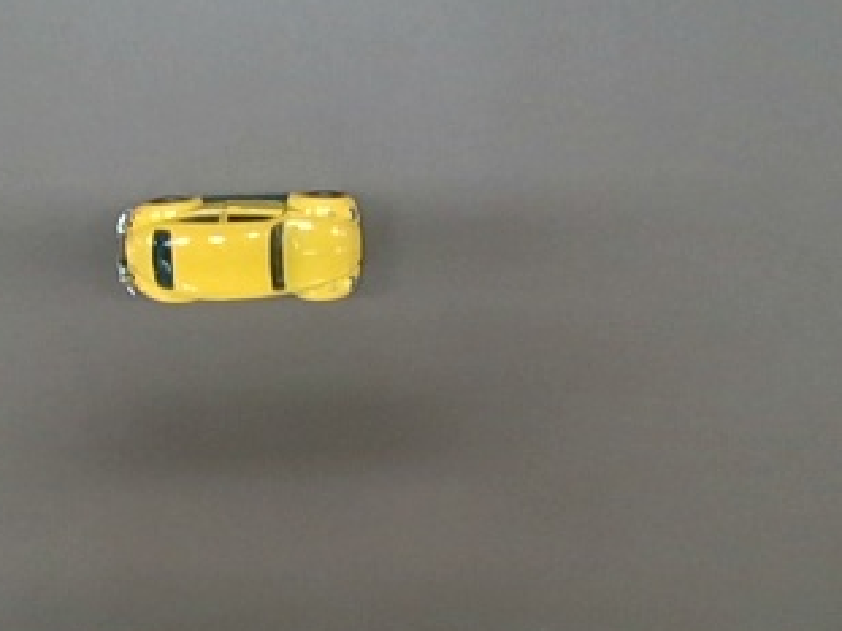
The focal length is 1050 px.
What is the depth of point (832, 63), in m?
0.46
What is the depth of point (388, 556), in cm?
52.2
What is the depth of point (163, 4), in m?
0.46
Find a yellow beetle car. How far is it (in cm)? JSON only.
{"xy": [188, 247], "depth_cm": 45.4}
